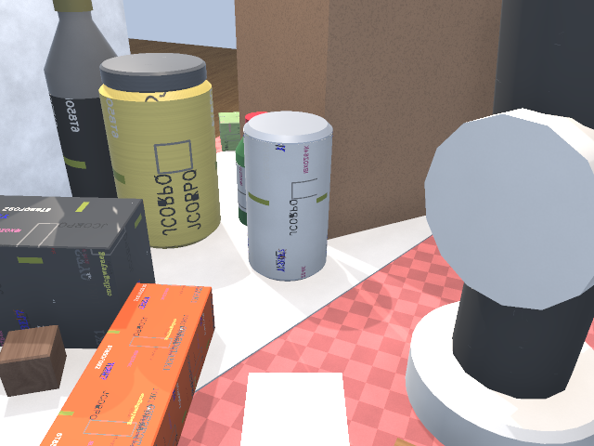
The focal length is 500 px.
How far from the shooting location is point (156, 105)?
1.225 feet

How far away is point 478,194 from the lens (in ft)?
0.703

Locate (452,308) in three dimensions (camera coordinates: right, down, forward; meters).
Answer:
(0.100, 0.055, 0.318)

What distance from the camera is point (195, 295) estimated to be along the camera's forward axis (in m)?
0.322

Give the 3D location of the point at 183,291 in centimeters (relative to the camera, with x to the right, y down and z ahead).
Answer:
(-7.4, 4.5, 32.6)

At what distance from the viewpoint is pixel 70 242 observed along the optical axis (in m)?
0.296

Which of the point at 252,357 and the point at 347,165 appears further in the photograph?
the point at 347,165

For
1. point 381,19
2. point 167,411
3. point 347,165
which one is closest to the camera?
point 167,411

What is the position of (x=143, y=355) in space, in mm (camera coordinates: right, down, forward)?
(-84, 73, 275)

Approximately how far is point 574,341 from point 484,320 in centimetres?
4.2

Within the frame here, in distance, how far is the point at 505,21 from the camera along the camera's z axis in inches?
8.02

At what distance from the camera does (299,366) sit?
32.0 cm

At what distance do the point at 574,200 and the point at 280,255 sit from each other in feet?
0.772

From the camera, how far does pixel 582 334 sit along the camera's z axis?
23.9 centimetres

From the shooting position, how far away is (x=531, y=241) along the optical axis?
7.87 inches

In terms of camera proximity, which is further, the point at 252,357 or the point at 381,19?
the point at 381,19

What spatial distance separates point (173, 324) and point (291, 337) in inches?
3.40

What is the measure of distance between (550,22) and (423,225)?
312mm

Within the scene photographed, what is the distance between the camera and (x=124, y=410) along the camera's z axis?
0.795 ft

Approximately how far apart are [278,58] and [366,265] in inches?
7.97

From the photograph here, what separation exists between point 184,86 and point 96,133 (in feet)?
0.373

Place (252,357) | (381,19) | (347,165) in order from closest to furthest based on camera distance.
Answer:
(252,357) → (381,19) → (347,165)
